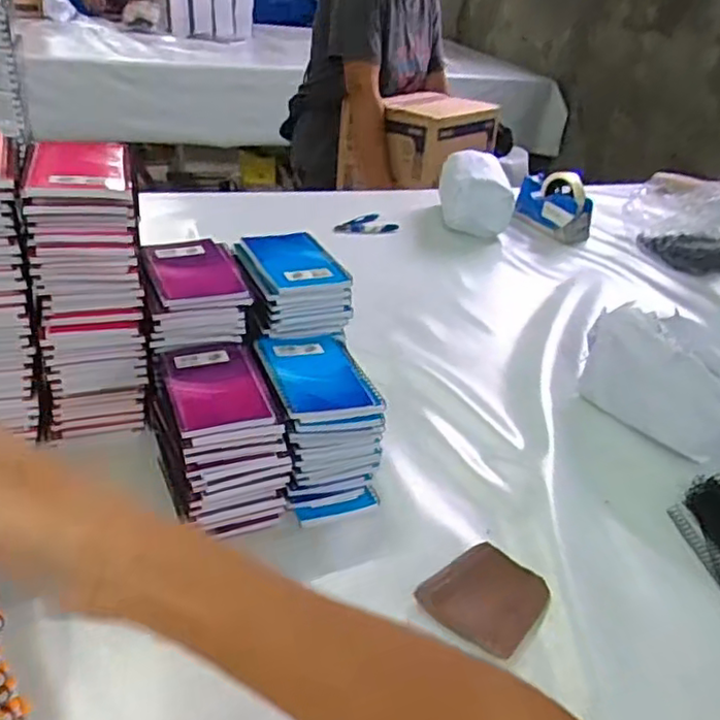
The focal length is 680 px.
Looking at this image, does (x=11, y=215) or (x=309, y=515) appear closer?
(x=11, y=215)

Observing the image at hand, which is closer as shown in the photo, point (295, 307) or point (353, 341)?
point (295, 307)

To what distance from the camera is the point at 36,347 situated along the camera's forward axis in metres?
0.652

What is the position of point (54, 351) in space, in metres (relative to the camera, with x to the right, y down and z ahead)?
(-0.295, -0.008, 0.656)

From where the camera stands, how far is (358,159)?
1785 millimetres

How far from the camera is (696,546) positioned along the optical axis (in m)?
0.683

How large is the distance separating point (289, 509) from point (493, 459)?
0.767 feet

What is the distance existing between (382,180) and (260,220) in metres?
0.527

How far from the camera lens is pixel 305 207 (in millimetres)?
1363

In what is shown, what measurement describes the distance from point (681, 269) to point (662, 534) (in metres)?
0.785

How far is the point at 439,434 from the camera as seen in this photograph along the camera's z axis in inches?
31.52

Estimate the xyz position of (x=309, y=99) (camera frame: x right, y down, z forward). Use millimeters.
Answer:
(-136, -708, 1845)

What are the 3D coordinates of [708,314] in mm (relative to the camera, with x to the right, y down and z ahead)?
(607, -80, 1184)

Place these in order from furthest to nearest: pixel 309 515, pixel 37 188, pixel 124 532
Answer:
pixel 309 515
pixel 37 188
pixel 124 532

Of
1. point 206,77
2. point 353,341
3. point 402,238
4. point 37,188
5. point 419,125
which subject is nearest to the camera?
point 37,188

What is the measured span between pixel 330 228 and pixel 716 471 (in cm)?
81.4

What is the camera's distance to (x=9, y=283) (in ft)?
2.008

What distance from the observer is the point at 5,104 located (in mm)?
1054

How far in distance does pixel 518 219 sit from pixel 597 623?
3.336ft

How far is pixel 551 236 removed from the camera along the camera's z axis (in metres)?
1.401

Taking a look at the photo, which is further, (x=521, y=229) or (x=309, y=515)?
(x=521, y=229)

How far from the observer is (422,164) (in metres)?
1.677

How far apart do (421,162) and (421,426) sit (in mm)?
1025
